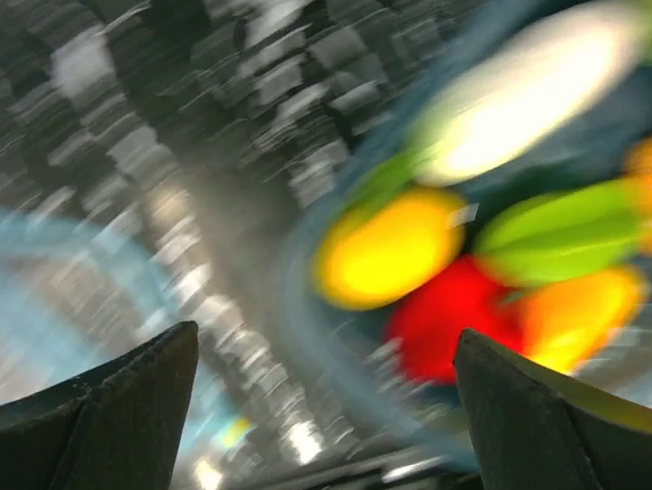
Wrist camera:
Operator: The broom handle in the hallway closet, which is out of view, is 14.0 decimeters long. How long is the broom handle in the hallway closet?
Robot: The broom handle is 14.0 decimeters long.
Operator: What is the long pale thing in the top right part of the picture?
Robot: A blurry white vegetable-like item with a green end
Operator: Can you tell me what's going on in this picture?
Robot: A blurry view between two dark gripper fingers shows a bluish container of colorful items that look like vegetables or fruit, with part of another bluish container at the left, on a dark surface with whitish streaks.
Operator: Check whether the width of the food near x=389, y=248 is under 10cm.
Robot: Yes
